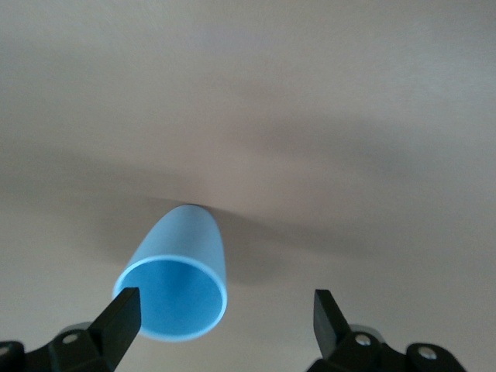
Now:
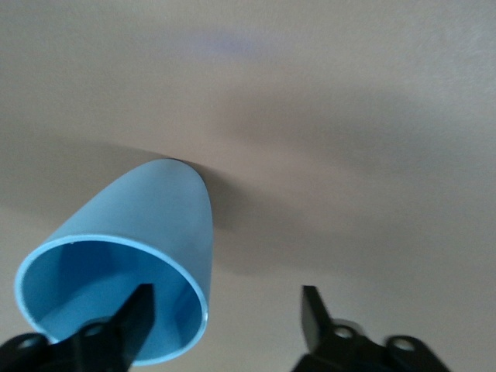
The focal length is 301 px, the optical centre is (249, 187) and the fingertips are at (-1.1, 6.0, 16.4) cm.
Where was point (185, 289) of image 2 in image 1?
[209, 288]
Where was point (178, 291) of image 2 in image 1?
[203, 291]
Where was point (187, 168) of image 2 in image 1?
[202, 209]
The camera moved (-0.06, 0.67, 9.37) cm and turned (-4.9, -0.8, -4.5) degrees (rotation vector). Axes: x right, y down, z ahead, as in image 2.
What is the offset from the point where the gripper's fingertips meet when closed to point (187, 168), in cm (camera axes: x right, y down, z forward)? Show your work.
Same point in image 1: (202, 209)
Lens distortion: small
Without the rotation = (202, 209) rotated by (4.9, 0.8, 4.5) degrees = (206, 180)
Disparity in x = 206 − 187 = 19 px
Pixels from centre = 206 − 249 = -43 px
Depth = (focal length × move right − pixels from centre × move ahead) / disparity = (301 × (-0.06) − (-43) × 9.37) / 19 = (-18.06 − (-402.91)) / 19 = 384.85 / 19 = 20.3 cm
Right of the camera = (x − centre x) × depth / focal length = (187 − 249) × 20.3 / 301 = -4.2 cm
Down from the camera = (y − centre y) × depth / focal length = (168 − 187) × 20.3 / 301 = -1.3 cm
Offset = (right, down, depth) − fingertips = (-4.2, -1.3, 20.3) − (-1.1, 6.0, 16.4) = (-3.1, -7.3, 3.9) cm
Between the fingers? no
